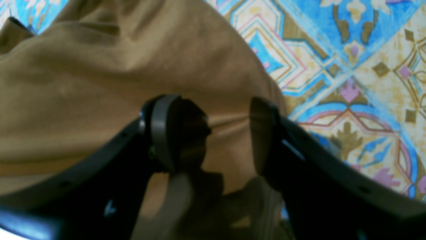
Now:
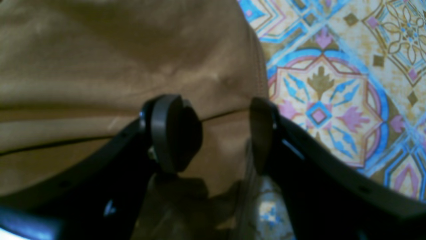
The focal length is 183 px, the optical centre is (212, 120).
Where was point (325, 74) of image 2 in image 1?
[352, 131]
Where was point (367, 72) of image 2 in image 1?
[400, 129]
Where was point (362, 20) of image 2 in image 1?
[393, 70]
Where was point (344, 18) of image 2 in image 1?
[374, 68]
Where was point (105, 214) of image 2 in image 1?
on the gripper
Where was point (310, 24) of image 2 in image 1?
[333, 76]
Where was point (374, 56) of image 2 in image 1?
[407, 111]
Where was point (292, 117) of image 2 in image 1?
hidden
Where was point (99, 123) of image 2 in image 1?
hidden
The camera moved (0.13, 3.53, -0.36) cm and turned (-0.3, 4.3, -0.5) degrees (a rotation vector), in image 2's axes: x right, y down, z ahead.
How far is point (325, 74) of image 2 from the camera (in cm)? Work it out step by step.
Same point in image 1: (352, 131)
Lens distortion: small
With the camera's turn undone = (352, 131) rotated by (0.3, -4.3, 0.5) degrees = (331, 131)
Shift in y = 131 - 74 = 57 px
Pixels from centre = 131 - 120 = 11 px
Depth = (focal length × move down - pixels from centre × move ahead) / shift = (183 × 3.53 - 11 × (-0.36)) / 57 = (645.99 - (-3.96)) / 57 = 649.95 / 57 = 11.4 cm
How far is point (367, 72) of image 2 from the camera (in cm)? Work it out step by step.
Same point in image 1: (400, 129)
Lens distortion: small
With the camera's turn undone = (400, 129) rotated by (0.3, -4.3, 0.5) degrees = (374, 129)
Shift in y = 129 - 72 = 57 px
Pixels from centre = 129 - 120 = 9 px
Depth = (focal length × move down - pixels from centre × move ahead) / shift = (183 × 3.53 - 9 × (-0.36)) / 57 = (645.99 - (-3.24)) / 57 = 649.23 / 57 = 11.4 cm
